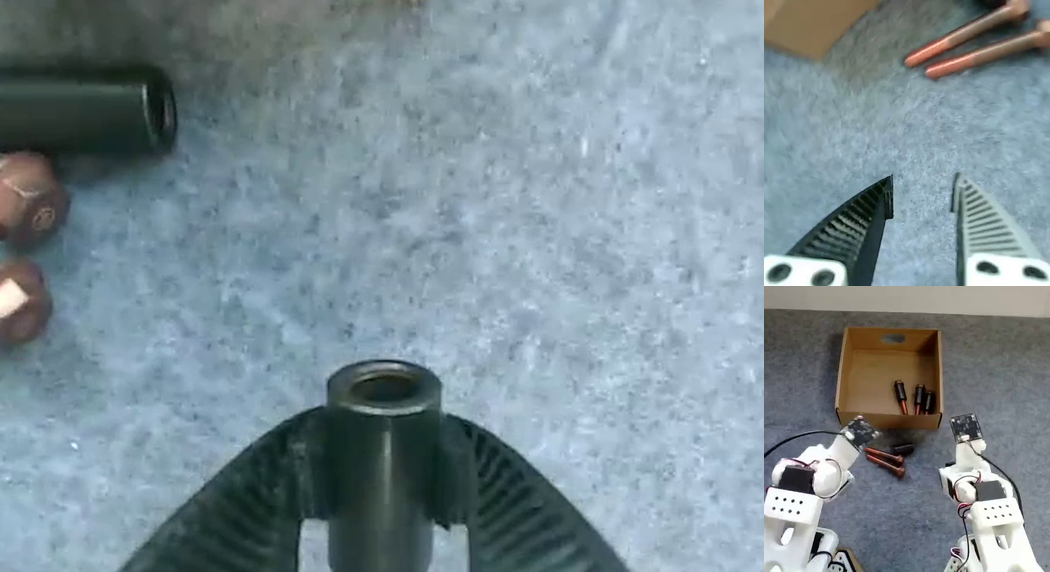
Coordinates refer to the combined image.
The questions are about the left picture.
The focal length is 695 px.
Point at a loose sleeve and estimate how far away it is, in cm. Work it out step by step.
Pixel: (75, 108)
Edge pixels: (75, 155), (77, 62)
Span in the image = sqrt((77 - 75)^2 + (155 - 62)^2) = 93 px
Real span: about 2.0 cm
Distance = focal length * real span / span in the image = 695 * 2.0 / 93 = 14.9 cm
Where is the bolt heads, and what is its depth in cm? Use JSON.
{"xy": [7, 193], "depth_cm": 14.2}
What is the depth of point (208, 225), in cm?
15.7
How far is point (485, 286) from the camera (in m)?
0.157
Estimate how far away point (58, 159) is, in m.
0.157
